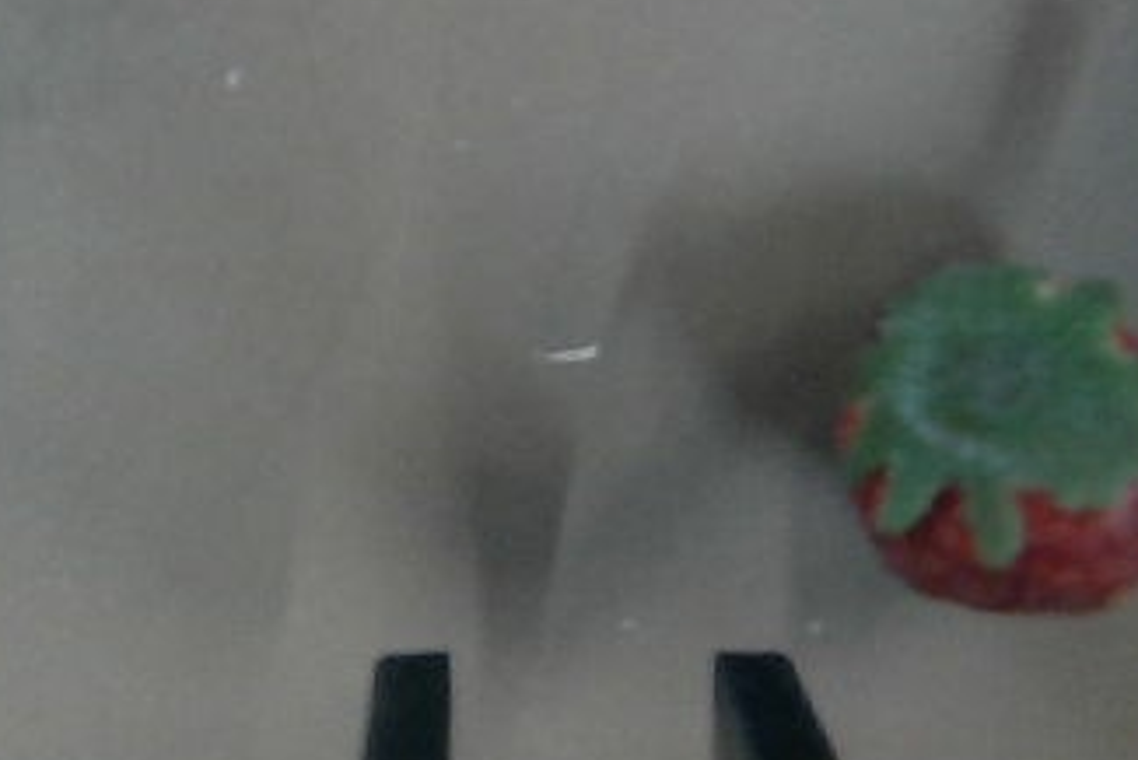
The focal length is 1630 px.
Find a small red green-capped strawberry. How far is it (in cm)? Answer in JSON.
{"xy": [1010, 450], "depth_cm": 15.2}
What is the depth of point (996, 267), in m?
0.162
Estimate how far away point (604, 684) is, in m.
0.175
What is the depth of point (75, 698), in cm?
16.8
